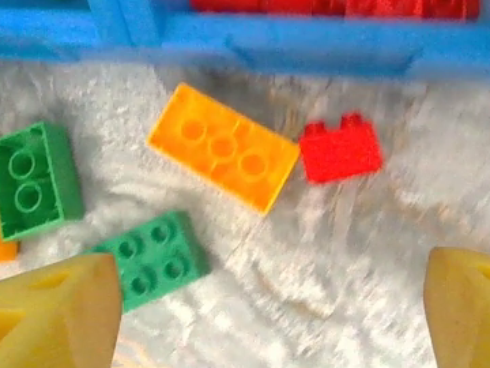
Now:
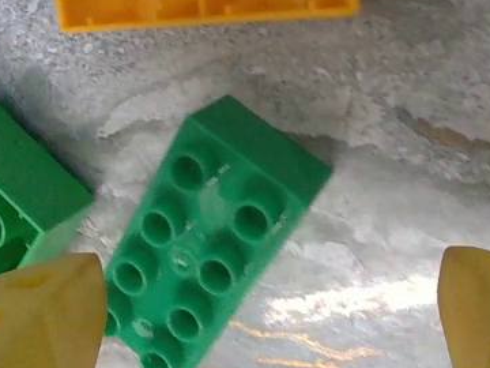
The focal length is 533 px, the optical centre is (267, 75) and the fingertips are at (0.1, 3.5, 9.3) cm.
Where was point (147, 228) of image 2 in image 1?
[120, 247]
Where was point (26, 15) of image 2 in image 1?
[113, 112]
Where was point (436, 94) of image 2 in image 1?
[272, 265]
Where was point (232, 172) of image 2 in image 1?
[174, 245]
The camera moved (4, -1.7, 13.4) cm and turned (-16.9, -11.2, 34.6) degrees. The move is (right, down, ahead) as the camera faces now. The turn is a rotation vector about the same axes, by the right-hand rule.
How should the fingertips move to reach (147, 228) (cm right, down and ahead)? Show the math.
In image 1: (120, 247)
Lens distortion: small
Without the rotation = (120, 247) rotated by (16.9, 11.2, -34.6) degrees = (297, 110)
Shift in x = 297 − 147 = 150 px
Pixels from centre = 297 − 267 = 30 px
Depth = (focal length × move right − pixels from centre × move ahead) ÷ shift = (533 × 4 − 30 × 13.4) ÷ 150 = (2132 − 402) ÷ 150 = 1730 ÷ 150 = 11.5 cm
Right of the camera = (x − centre x) × depth ÷ focal length = (147 − 267) × 11.5 ÷ 533 = -2.6 cm
Down from the camera = (y − centre y) × depth ÷ focal length = (228 − 75) × 11.5 ÷ 533 = 3.3 cm
Offset = (right, down, depth) − fingertips = (-2.6, 3.3, 11.5) − (0.1, 3.5, 9.3) = (-2.7, -0.2, 2.2) cm
Between the fingers? no
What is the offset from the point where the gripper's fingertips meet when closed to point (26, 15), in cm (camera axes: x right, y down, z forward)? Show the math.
In image 1: (113, 112)
Lens distortion: small
Without the rotation = (113, 112) rotated by (16.9, 11.2, -34.6) degrees = (216, 12)
Shift in x = 216 − 26 = 190 px
Pixels from centre = 216 − 267 = -51 px
Depth = (focal length × move right − pixels from centre × move ahead) ÷ shift = (533 × 4 − (-51) × 13.4) ÷ 190 = (2132 − (-683.4)) ÷ 190 = 2815.4 ÷ 190 = 14.8 cm
Right of the camera = (x − centre x) × depth ÷ focal length = (26 − 267) × 14.8 ÷ 533 = -6.7 cm
Down from the camera = (y − centre y) × depth ÷ focal length = (15 − 75) × 14.8 ÷ 533 = -1.7 cm
Offset = (right, down, depth) − fingertips = (-6.7, -1.7, 14.8) − (0.1, 3.5, 9.3) = (-6.8, -5.2, 5.5) cm
Between the fingers? no
